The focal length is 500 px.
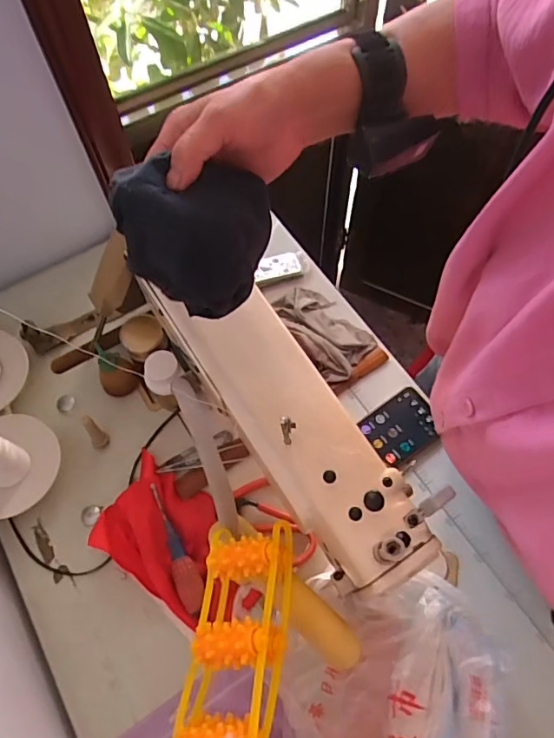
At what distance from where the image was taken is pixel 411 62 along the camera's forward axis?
0.36 metres

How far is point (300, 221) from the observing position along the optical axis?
1209mm

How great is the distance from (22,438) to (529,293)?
1.833 feet

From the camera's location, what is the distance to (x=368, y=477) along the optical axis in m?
0.41

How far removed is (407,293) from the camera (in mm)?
1467

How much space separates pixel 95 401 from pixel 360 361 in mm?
359

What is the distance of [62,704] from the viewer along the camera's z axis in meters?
0.52

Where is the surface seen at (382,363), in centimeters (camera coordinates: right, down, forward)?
(14.3, -0.8, 67.9)

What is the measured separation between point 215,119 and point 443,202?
105.6 cm

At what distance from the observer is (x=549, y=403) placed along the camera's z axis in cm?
27.8

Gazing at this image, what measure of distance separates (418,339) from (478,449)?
3.767 ft

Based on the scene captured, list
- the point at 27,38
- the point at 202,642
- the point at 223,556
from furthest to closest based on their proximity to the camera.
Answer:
the point at 27,38 > the point at 223,556 > the point at 202,642

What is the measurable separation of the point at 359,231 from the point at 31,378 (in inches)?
36.48

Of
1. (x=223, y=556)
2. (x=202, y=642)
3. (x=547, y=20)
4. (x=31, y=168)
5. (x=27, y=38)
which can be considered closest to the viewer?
(x=547, y=20)

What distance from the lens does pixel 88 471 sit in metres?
0.63

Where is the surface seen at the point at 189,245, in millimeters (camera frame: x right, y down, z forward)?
(-62, -88, 361)

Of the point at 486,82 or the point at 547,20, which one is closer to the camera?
the point at 547,20

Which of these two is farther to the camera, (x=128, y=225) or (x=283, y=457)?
(x=283, y=457)

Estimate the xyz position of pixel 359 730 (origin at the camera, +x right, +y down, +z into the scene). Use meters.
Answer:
(0.067, 0.296, 0.413)

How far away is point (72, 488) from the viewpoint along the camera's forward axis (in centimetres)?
62.1

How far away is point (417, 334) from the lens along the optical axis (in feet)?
4.76

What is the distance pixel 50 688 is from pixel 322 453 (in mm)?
390

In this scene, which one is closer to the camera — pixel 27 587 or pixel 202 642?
pixel 202 642
